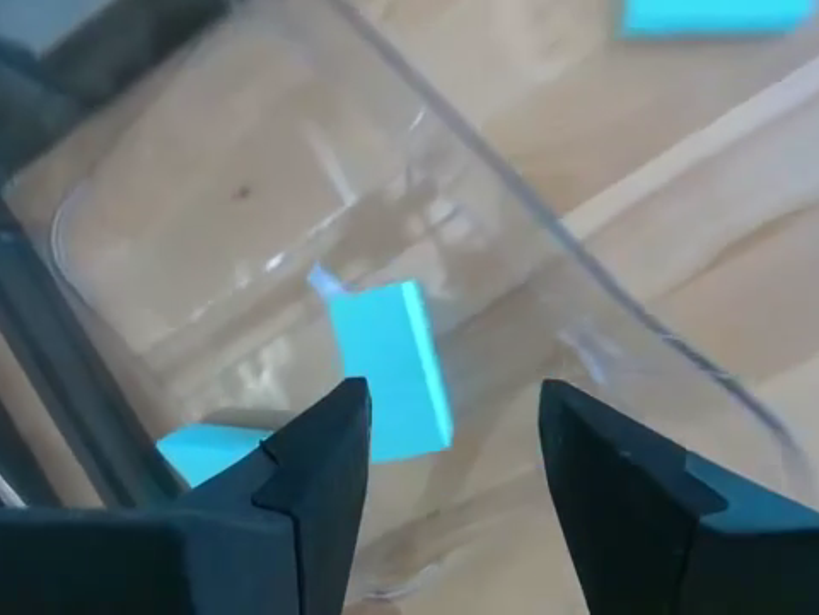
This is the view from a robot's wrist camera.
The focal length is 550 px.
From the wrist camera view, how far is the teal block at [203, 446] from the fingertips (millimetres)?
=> My estimate: 138 millimeters.
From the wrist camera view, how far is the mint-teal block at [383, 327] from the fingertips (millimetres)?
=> My estimate: 95 millimeters.
